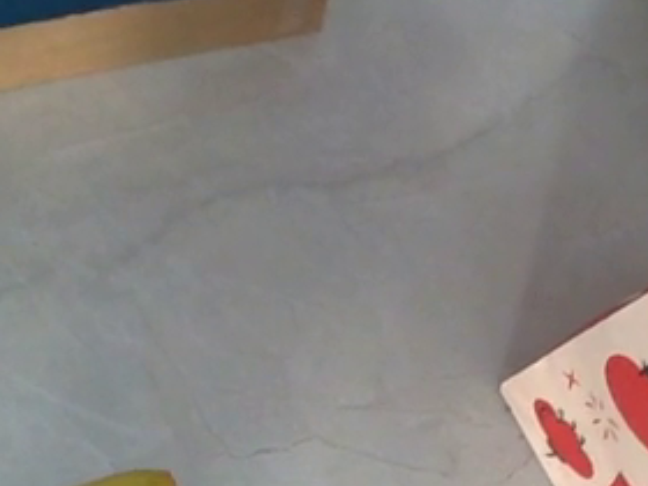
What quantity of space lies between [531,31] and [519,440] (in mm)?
221

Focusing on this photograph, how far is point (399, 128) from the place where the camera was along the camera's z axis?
0.45 m

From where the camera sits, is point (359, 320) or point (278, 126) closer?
point (359, 320)

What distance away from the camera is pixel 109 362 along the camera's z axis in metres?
0.40

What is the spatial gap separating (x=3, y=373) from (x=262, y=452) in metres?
0.11

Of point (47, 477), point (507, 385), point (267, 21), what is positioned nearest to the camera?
point (47, 477)

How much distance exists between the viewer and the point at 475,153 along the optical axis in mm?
454

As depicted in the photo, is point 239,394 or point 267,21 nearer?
point 239,394

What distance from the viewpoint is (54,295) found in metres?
0.40

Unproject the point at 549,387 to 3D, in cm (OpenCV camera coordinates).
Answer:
(9.2, 5.9, 36.9)

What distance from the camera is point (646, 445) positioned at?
0.31 metres

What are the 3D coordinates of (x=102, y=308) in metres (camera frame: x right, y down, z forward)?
(-0.094, 0.028, 0.403)

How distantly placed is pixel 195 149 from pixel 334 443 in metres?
0.15

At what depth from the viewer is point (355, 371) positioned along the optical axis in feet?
1.34

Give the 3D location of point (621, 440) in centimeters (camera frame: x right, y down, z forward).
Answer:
(10.9, 7.2, 32.9)

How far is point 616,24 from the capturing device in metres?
0.50

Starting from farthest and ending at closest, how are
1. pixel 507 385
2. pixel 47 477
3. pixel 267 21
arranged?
pixel 267 21 > pixel 507 385 > pixel 47 477

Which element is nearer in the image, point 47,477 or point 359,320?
point 47,477

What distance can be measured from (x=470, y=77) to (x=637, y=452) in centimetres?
22.4

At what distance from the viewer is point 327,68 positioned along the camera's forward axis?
1.507 feet

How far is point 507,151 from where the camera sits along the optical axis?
17.99 inches

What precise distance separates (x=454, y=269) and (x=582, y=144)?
0.336 ft

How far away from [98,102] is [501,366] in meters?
0.23
